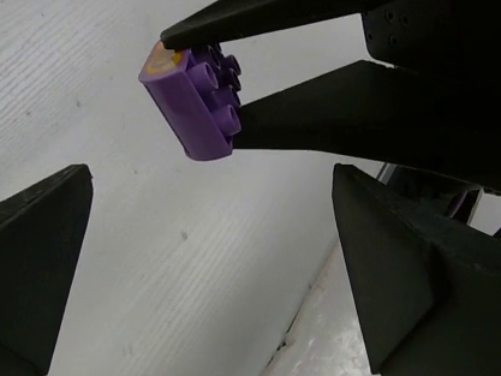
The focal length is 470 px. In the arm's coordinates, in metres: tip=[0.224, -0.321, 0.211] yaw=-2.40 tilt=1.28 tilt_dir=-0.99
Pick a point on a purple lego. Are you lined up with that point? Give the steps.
Purple lego: pixel (192, 85)
Where the gripper would land if lowered vertically: (82, 237)
Error right in the image ≈ -0.013 m (as if seen from straight overhead; perspective puts the point's pixel right of the landing spot)
Error up in the image ≈ 0.021 m
Image right, in the arm's axes = (cos(yaw), sin(yaw)) = (cos(-2.40), sin(-2.40)) = (-0.737, -0.675)
Image up, in the arm's axes = (-sin(yaw), cos(yaw)) = (0.675, -0.737)
Move = error right · image right + error up · image up = -0.013 · (-0.737, -0.675) + 0.021 · (0.675, -0.737) = (0.024, -0.007) m
New position = tip + move = (0.224, -0.321) + (0.024, -0.007) = (0.248, -0.328) m
Distance to move = √(0.024² + (-0.007)²) = 0.025 m
Lined up (within 0.02 m)? 0.025 ≥ 0.02, so no
